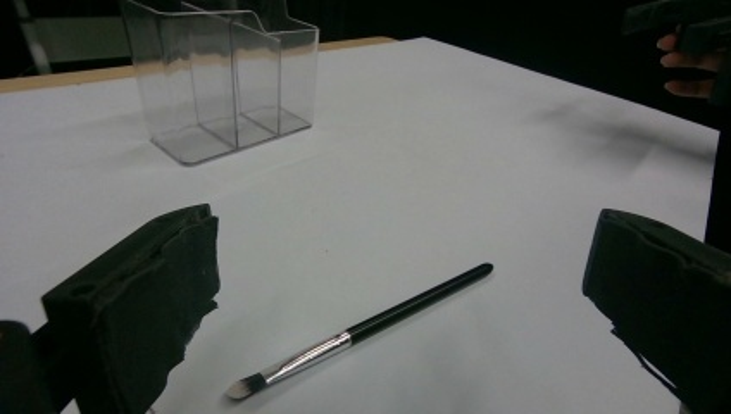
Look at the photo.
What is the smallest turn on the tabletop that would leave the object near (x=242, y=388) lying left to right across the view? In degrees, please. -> 34
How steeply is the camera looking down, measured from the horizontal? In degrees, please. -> 36
